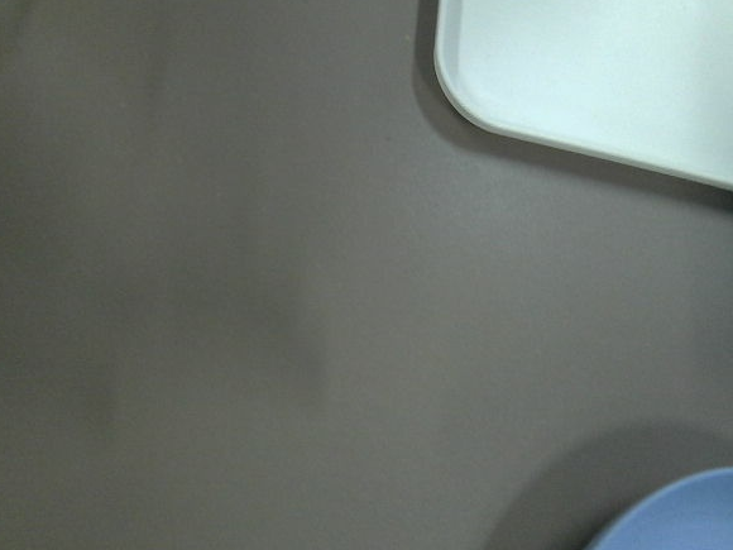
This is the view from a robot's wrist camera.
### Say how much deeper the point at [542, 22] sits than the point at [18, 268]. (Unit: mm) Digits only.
81

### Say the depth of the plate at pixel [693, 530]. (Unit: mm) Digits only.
267

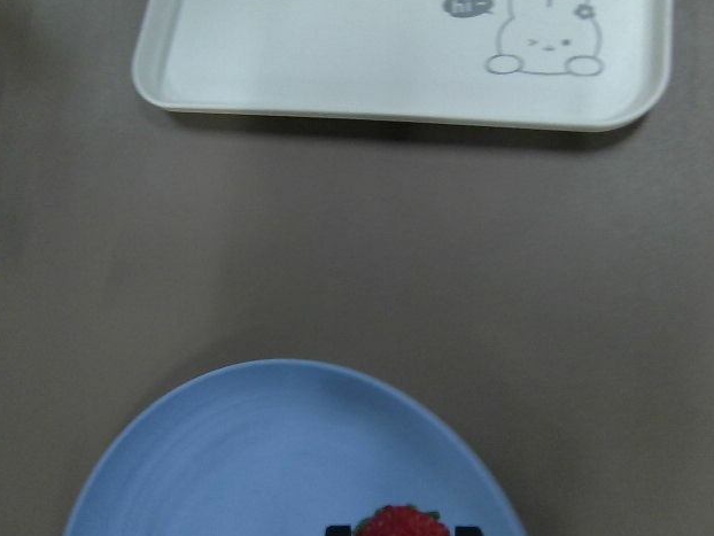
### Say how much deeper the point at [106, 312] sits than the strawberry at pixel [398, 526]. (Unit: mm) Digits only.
166

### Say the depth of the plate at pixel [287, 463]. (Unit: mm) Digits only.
265

